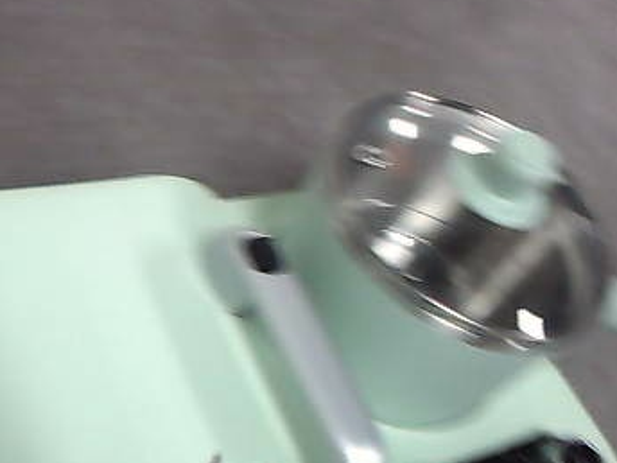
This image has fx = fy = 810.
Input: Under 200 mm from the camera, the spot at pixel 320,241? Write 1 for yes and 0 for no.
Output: 0
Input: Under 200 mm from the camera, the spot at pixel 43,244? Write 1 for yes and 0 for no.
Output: 0
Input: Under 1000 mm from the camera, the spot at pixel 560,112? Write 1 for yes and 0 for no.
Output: 1
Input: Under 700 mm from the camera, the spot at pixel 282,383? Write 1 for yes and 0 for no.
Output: 1
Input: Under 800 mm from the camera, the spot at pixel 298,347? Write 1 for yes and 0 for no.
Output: 1
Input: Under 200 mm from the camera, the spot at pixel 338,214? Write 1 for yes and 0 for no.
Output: 0
